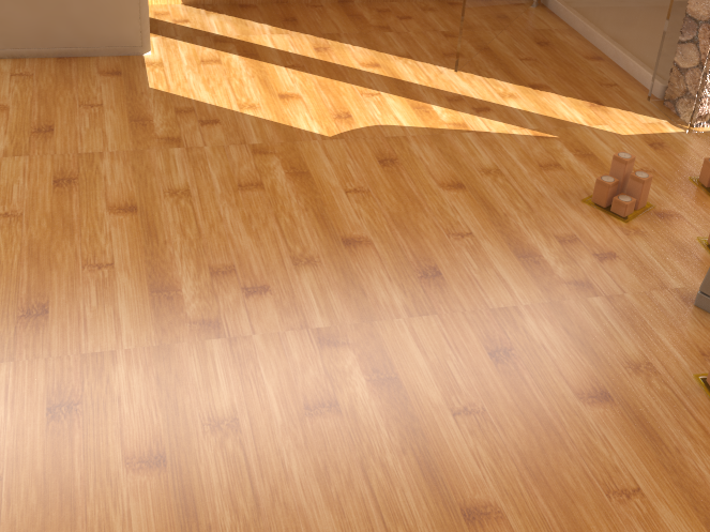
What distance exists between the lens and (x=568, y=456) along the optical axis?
1678mm

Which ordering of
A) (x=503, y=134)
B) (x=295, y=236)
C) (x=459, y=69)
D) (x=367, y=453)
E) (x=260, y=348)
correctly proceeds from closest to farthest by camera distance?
(x=367, y=453), (x=260, y=348), (x=295, y=236), (x=503, y=134), (x=459, y=69)

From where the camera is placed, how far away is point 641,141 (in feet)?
9.12

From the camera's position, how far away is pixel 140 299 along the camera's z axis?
199 cm

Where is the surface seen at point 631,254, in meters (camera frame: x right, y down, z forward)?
(0.66, -0.03, 2.25)

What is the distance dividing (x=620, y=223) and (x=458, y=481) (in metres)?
1.02

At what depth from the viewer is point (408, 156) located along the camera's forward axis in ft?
8.54

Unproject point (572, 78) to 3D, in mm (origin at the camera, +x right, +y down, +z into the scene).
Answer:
(737, -635, 3163)

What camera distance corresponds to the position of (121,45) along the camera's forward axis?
10.0ft

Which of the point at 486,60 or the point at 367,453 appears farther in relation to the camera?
the point at 486,60

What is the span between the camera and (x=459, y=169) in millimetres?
2559

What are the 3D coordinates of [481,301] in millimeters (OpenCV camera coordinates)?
(274, 76, 2052)

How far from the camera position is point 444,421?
1.74m

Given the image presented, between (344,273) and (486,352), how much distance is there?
1.27 ft

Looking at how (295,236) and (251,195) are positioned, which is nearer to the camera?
(295,236)

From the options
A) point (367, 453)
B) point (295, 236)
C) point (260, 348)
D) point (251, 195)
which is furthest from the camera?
point (251, 195)

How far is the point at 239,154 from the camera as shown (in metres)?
2.55

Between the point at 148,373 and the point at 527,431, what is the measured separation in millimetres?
708

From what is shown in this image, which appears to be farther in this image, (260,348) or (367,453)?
(260,348)

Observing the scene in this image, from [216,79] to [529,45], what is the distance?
3.86 feet

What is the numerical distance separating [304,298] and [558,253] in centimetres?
63

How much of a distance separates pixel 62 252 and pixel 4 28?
116 cm

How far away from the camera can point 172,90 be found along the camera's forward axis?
287cm
